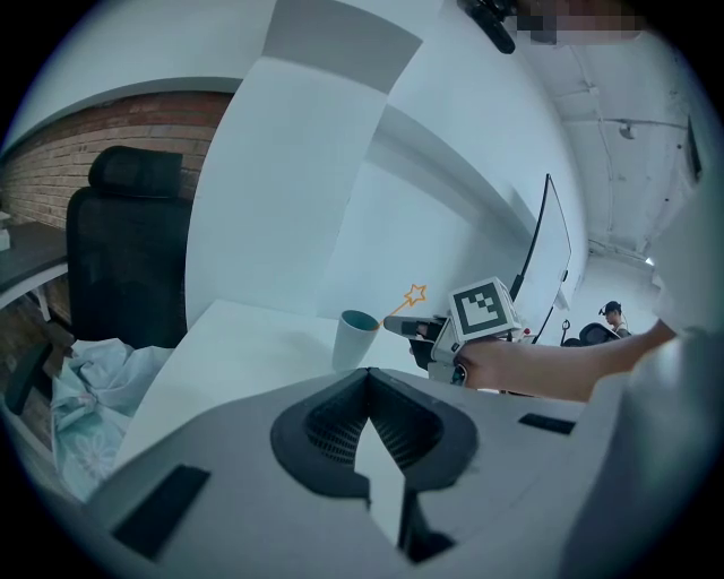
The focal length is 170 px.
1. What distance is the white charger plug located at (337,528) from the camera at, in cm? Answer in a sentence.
No white charger plug in view, so I can't say.
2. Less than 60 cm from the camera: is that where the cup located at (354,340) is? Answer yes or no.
yes
